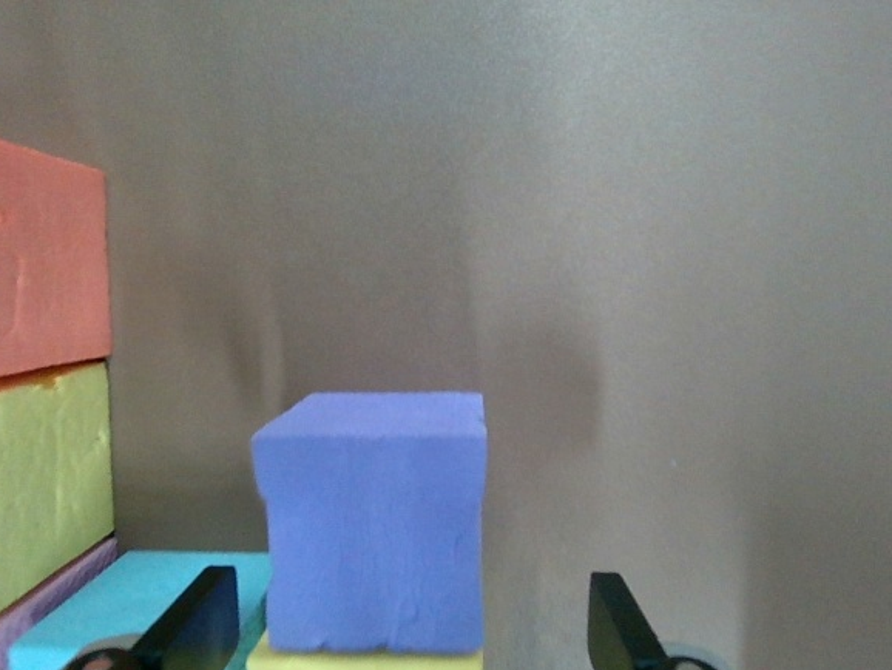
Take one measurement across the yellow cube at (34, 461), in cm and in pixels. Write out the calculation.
True span ≈ 6.2 cm
Opposite edges: (34, 375), (34, 587)
Span in the image = 587 − 375 = 212 px
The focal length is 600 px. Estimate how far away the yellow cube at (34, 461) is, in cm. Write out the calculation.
Depth = focal length × true span / span in the image = 600 × 6.2 / 212 = 17.5 cm
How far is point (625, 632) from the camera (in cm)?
12.2
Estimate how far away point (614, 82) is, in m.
0.185
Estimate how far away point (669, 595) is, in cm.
21.1
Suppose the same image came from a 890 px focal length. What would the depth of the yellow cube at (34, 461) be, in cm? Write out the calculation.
Depth = focal length × true span / span in the image = 890 × 6.2 / 212 = 26.0 cm
